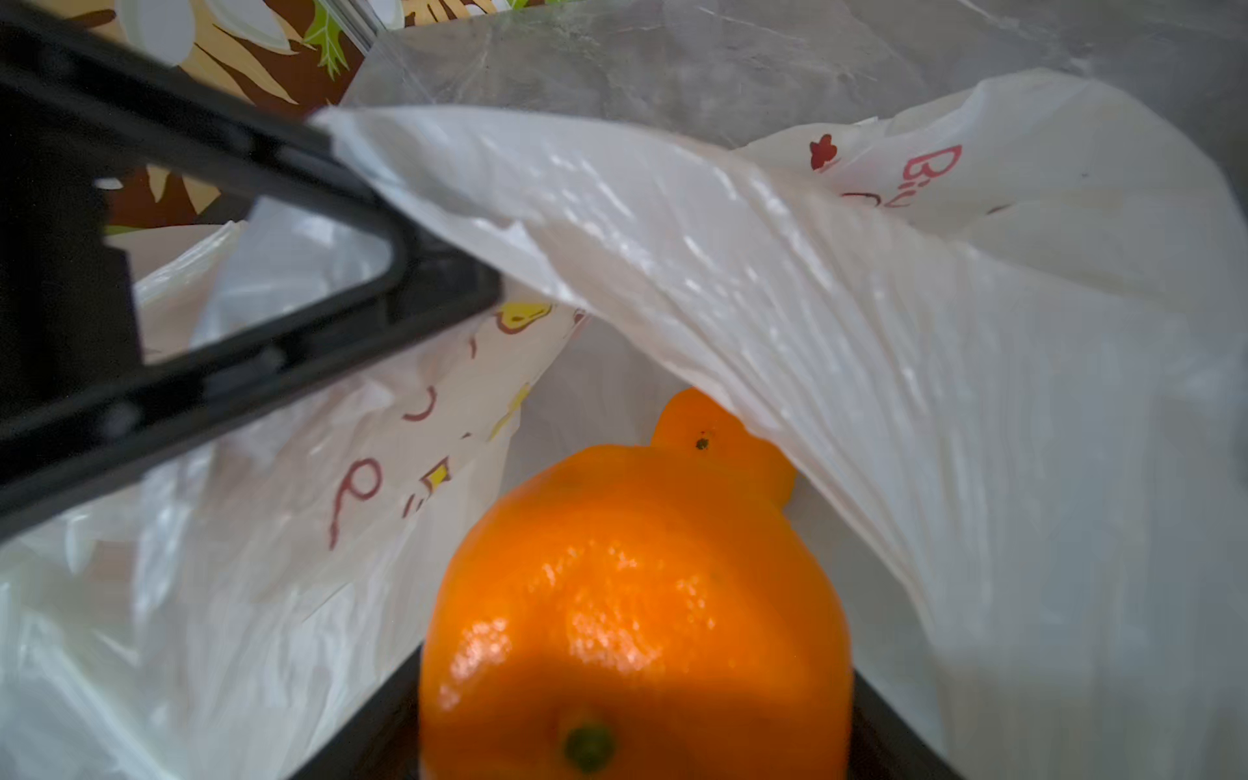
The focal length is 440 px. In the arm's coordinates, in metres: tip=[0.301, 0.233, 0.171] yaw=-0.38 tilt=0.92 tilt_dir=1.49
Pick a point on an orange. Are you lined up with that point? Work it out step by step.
Orange: at (634, 608)
Where the gripper would land if lowered vertically: (624, 638)
Gap right in the image ≈ 0.015 m
Gap up in the image ≈ 0.007 m
Image right, in the arm's axes = (cos(yaw), sin(yaw)) = (cos(-0.38), sin(-0.38)) = (0.929, -0.371)
Image up, in the arm's axes = (-sin(yaw), cos(yaw)) = (0.371, 0.929)
Move = gap right × image right + gap up × image up = 0.015 × (0.929, -0.371) + 0.007 × (0.371, 0.929) = (0.017, 0.001) m
Goal = tip + move = (0.301, 0.233) + (0.017, 0.001) = (0.318, 0.234) m
Length of the move = √(0.017² + 0.001²) = 0.017 m
Lined up (within 0.02 m)? 0.017 < 0.02, so yes
